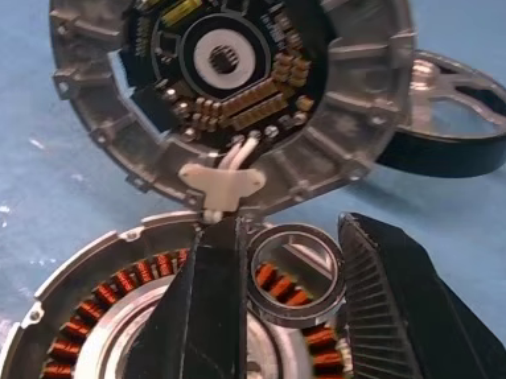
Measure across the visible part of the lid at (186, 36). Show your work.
Real size ≈ 9.2 cm
Endpoints: (52, 36), (414, 36)
Size in pixels = 414 - 52 = 362 px
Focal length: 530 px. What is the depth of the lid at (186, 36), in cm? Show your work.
Depth = focal length × real size / size in pixels = 530 × 9.2 / 362 = 13.5 cm
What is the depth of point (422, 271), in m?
0.08
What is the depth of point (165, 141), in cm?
15.1
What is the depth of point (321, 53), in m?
0.13
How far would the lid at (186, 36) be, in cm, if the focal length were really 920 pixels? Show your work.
Depth = focal length × real size / size in pixels = 920 × 9.2 / 362 = 23.4 cm
